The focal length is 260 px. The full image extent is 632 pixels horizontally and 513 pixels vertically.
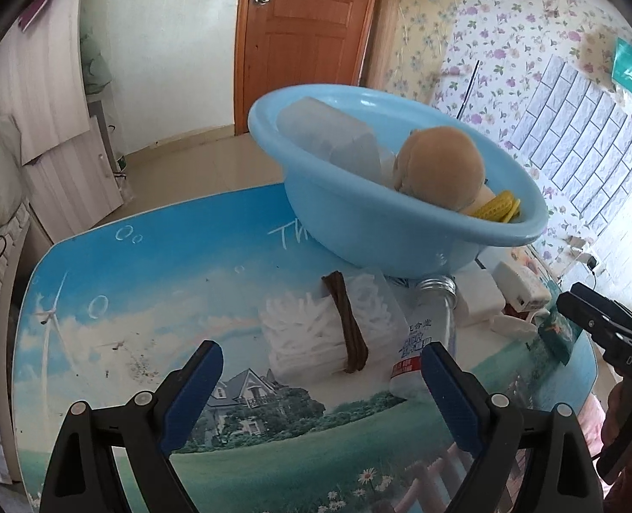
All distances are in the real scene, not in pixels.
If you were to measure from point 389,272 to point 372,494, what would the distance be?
0.15 meters

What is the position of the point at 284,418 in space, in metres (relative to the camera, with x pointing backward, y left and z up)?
(-0.124, 0.018, -0.089)

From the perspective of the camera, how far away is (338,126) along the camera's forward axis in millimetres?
122

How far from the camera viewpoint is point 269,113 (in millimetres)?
166

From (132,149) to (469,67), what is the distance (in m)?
1.91

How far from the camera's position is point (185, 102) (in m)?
1.15

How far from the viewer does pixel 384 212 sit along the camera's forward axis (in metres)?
0.11

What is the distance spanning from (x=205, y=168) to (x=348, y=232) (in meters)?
1.29

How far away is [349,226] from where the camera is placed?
0.16 m

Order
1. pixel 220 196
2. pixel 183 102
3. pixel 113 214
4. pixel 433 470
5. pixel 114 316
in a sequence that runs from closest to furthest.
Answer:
pixel 433 470 < pixel 114 316 < pixel 220 196 < pixel 113 214 < pixel 183 102

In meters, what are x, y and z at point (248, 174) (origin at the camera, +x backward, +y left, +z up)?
(-1.215, 0.329, 0.404)

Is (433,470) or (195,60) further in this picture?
(195,60)

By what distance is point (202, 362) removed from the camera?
0.09 meters

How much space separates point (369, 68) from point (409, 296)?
185.6cm

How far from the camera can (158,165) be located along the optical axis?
121.9 cm

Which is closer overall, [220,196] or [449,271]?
[449,271]

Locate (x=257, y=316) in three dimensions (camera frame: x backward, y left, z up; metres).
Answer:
(-0.165, 0.038, -0.039)

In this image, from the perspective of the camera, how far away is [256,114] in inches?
6.15

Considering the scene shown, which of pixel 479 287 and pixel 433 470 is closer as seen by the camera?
pixel 433 470

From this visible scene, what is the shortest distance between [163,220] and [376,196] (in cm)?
20.1

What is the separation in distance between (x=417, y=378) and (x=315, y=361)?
0.183 feet

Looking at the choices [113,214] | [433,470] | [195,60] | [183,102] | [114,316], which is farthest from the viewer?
[183,102]

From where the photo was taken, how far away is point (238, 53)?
108.0cm
